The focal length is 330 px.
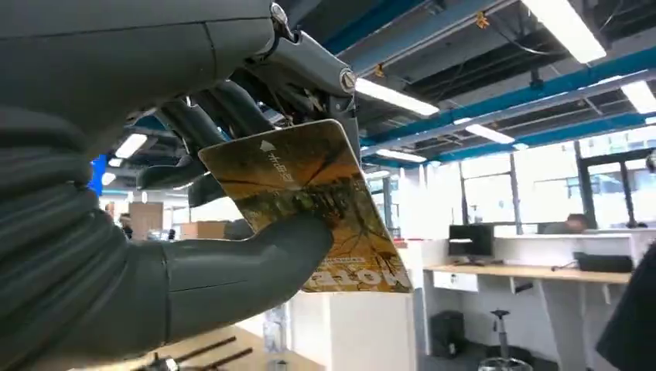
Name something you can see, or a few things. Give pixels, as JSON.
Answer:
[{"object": "card", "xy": [309, 193]}]

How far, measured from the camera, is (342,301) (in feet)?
1.782
